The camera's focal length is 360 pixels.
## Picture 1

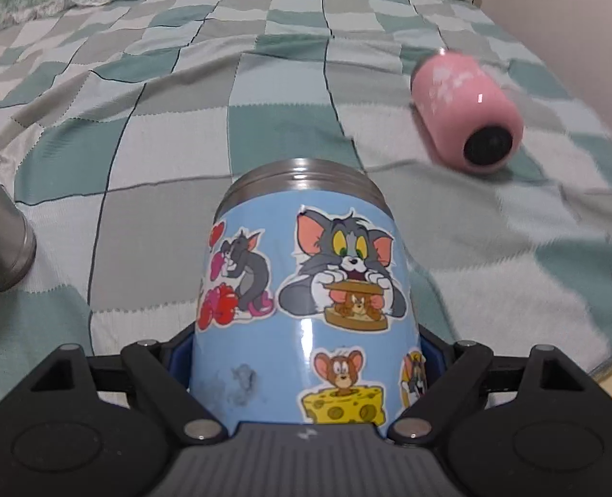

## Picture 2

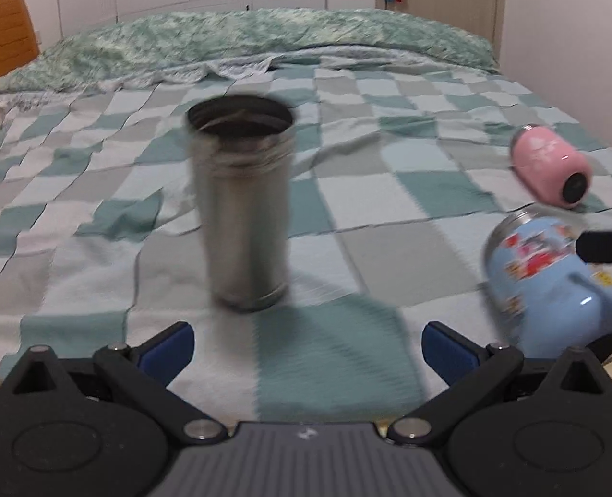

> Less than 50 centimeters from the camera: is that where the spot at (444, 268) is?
yes
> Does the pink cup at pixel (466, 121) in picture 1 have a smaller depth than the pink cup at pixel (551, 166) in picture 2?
yes
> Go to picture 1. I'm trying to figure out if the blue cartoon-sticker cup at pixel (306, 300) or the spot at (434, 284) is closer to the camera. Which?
the blue cartoon-sticker cup at pixel (306, 300)
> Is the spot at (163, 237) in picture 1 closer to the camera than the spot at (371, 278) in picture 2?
yes
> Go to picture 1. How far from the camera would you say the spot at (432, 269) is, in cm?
approximately 22 centimeters
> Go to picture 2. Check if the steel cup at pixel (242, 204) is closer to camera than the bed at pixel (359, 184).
yes
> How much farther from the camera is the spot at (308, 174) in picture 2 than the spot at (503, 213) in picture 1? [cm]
18 centimeters
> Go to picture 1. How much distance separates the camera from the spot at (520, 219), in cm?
approximately 25 centimeters
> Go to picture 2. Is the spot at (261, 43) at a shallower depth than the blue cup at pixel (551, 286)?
no
